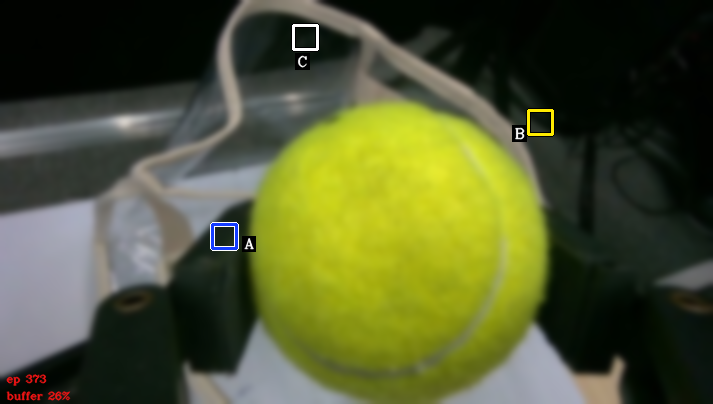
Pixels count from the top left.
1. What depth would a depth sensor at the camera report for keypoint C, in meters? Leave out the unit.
0.233
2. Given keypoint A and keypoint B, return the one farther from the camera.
keypoint B
